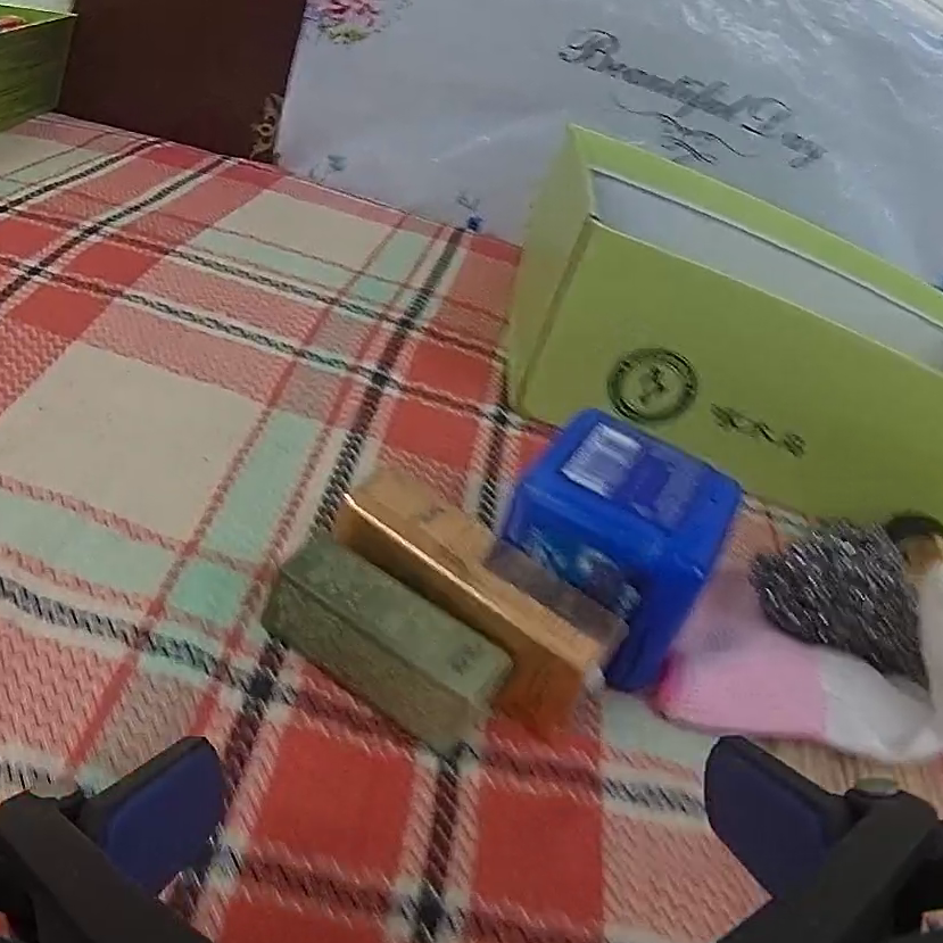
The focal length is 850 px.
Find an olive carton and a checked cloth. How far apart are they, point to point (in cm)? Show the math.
Olive carton: at (379, 642), depth ≈ 20.2 cm
Checked cloth: at (21, 386), depth ≈ 25.6 cm
Gap in the image plane ≈ 15.0 cm
Depth gap = 25.6 - 20.2 = 5.4 cm
Straight-line distance = √(gap in the image plane² + depth gap²) = √(15.0² + 5.4²) = 15.9 cm
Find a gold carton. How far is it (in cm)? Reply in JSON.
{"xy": [476, 602], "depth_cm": 21.5}
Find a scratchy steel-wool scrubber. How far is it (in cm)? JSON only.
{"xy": [845, 596], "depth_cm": 25.3}
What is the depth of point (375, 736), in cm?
20.5
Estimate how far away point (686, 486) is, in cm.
23.5
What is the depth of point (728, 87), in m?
0.44
